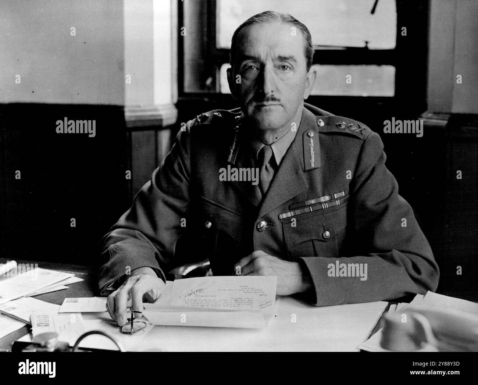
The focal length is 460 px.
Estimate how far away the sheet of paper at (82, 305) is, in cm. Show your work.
Endpoints: (60, 305), (105, 304)
Physical size ≈ 10.4 cm
Size in the image = √((105 − 60)² + (305 − 304)²) = 45 px
Depth = focal length × physical size / size in the image = 460 × 10.4 / 45 = 106.3 cm
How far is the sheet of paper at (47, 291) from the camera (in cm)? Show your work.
Endpoints: (27, 295), (67, 286)
Physical size ≈ 10.5 cm
Size in the image = √((67 − 27)² + (295 − 286)²) = 41 px
Depth = focal length × physical size / size in the image = 460 × 10.5 / 41 = 117.8 cm
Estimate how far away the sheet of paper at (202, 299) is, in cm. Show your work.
Endpoints: (143, 304), (275, 304)
Physical size ≈ 27.7 cm
Size in the image = 275 − 143 = 132 px
Depth = focal length × physical size / size in the image = 460 × 27.7 / 132 = 96.5 cm
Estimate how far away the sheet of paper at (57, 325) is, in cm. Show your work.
Endpoints: (31, 329), (85, 330)
Physical size ≈ 11.4 cm
Size in the image = √((85 − 31)² + (330 − 329)²) = 54 px
Depth = focal length × physical size / size in the image = 460 × 11.4 / 54 = 97.1 cm
